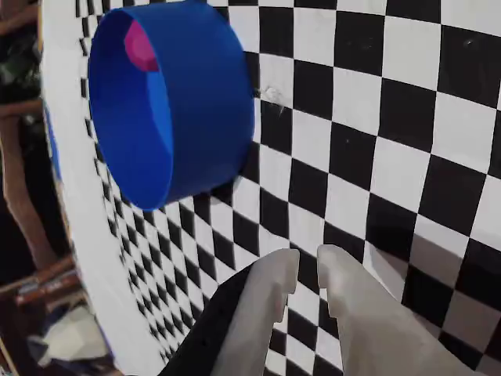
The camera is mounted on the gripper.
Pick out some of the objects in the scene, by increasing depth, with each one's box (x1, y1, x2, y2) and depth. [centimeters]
1. blue plastic cup: [88, 1, 254, 210], 15.7 cm
2. pink ball: [124, 20, 158, 71], 17.7 cm

